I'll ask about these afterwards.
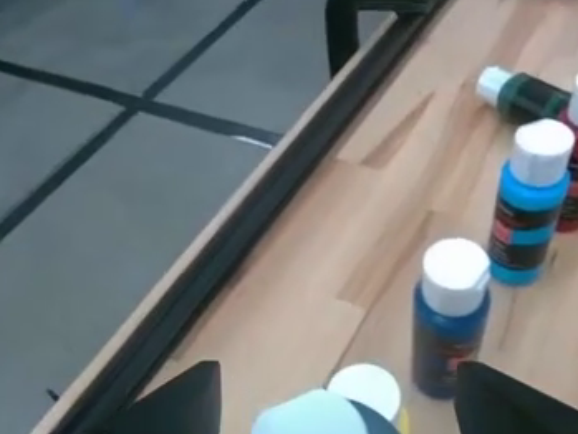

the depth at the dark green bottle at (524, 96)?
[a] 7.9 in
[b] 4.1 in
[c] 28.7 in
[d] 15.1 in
d
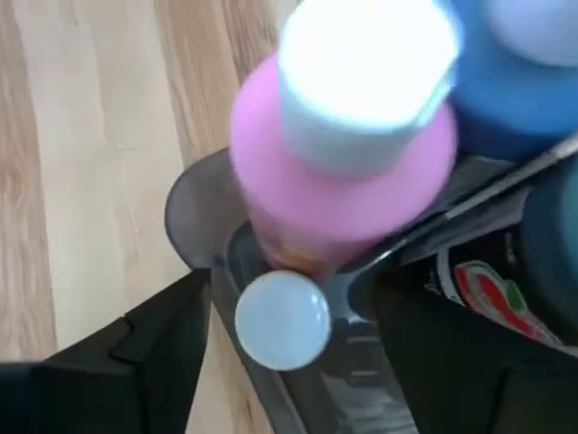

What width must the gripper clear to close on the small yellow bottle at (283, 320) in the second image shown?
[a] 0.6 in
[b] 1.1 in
b
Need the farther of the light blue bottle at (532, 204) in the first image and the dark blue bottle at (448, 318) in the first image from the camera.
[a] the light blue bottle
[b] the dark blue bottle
a
